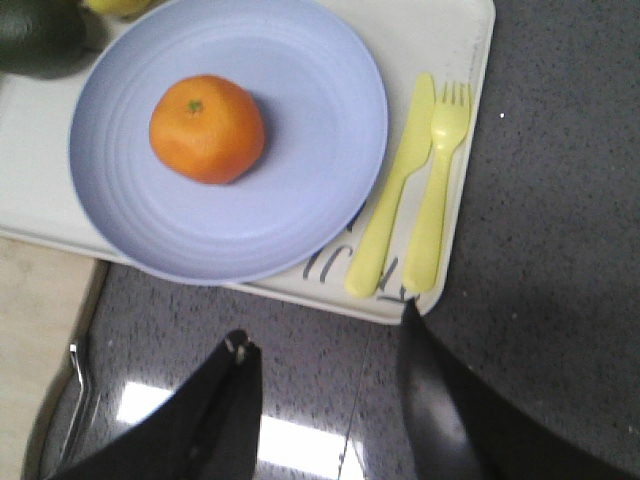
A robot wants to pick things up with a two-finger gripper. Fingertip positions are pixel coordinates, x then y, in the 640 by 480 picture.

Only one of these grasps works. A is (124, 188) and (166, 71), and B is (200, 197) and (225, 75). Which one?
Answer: B

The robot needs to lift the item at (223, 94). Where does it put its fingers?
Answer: [[156, 175], [264, 95]]

